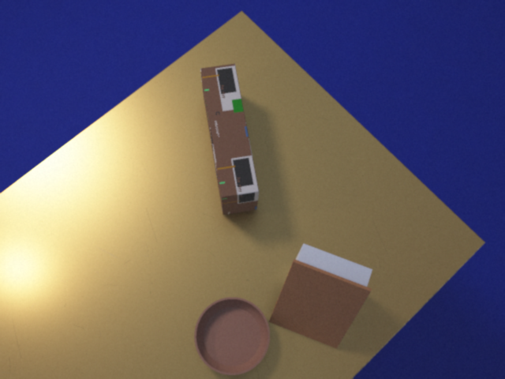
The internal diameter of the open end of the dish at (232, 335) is 12.4 cm.
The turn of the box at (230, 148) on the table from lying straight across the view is 80 deg.
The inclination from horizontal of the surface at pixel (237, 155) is 0 deg.
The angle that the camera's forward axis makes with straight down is 18 deg.
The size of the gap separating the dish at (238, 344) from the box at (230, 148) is 15.9 cm.
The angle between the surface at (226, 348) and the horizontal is 0 deg.
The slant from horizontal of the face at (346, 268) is 0 deg.
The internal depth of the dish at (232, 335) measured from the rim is 2.6 cm.
